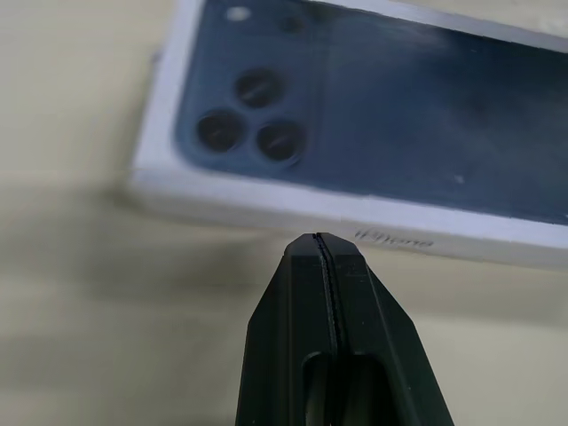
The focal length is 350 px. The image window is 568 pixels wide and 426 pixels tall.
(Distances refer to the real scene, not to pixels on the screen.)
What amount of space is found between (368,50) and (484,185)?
0.187 feet

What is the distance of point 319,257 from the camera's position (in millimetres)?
77

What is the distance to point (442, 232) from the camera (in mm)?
100

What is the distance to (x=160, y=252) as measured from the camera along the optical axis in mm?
115

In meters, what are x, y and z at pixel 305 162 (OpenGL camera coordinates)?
(0.006, 0.014, -0.099)

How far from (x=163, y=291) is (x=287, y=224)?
0.045 meters

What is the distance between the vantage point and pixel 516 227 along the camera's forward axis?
0.105m

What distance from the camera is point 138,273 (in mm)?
112

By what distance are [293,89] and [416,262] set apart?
0.229 feet

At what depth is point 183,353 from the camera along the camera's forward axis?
10.1 centimetres

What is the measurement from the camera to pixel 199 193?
3.84 inches

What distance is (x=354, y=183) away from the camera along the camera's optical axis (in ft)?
0.322

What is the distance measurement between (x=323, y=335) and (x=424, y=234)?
56 mm

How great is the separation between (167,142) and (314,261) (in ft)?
0.180

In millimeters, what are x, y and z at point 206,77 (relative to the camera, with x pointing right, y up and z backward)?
(-23, 41, -103)

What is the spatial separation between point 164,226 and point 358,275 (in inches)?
2.88

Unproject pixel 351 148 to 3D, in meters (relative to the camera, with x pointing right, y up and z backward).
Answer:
(0.020, 0.019, -0.102)

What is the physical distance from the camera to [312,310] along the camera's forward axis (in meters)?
0.064
